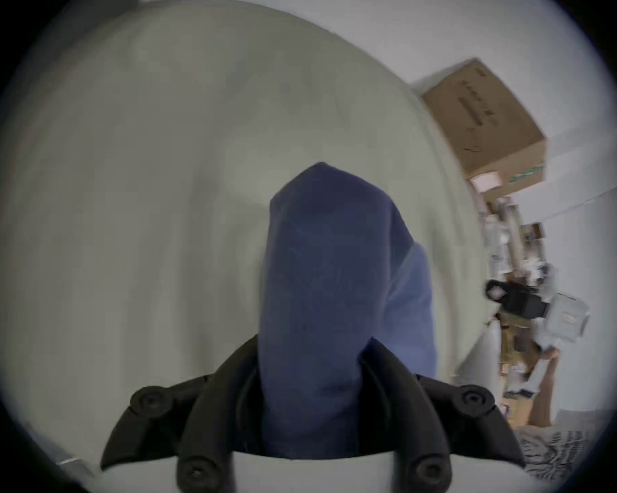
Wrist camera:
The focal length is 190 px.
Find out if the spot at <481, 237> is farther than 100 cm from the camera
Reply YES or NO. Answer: NO
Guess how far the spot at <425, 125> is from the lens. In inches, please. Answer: 20 in, roughly.
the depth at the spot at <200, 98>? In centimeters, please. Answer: Maybe 14 cm.
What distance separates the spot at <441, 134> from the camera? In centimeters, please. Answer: Estimated at 63 cm.
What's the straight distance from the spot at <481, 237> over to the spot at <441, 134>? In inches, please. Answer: The distance is about 19 in.
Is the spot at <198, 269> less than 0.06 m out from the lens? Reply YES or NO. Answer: NO
